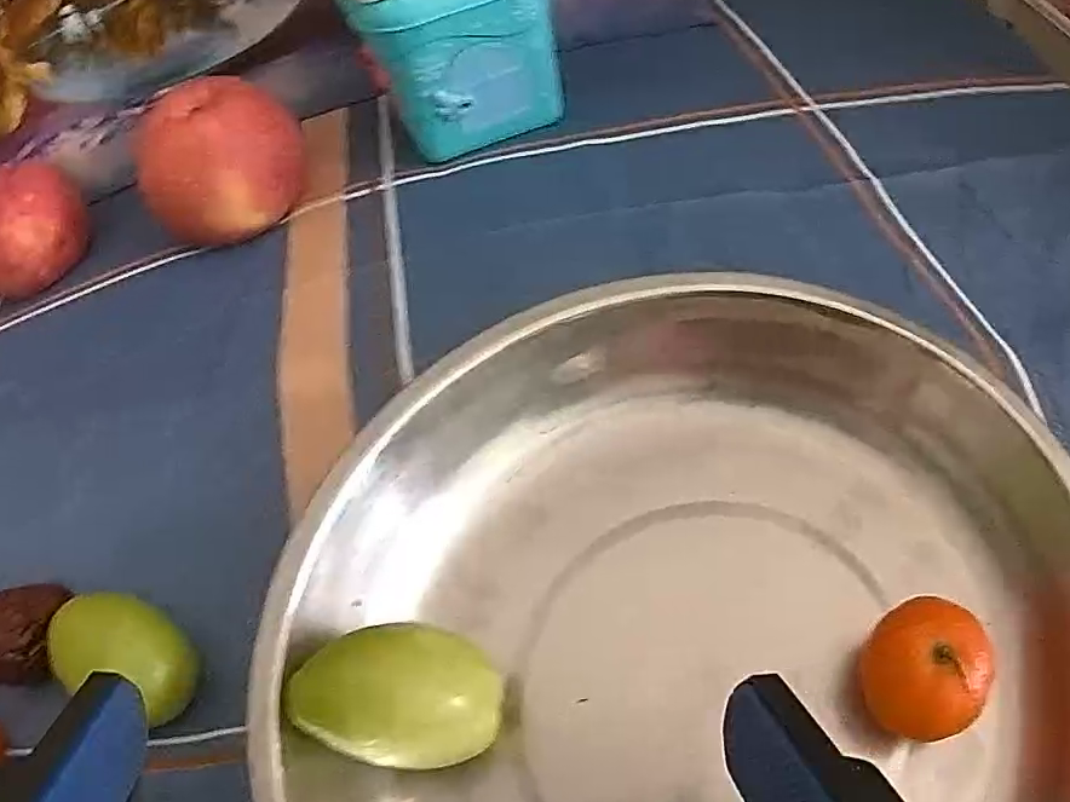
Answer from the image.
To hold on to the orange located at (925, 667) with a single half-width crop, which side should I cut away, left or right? left
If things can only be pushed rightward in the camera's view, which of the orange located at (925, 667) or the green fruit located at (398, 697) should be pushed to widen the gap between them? the orange
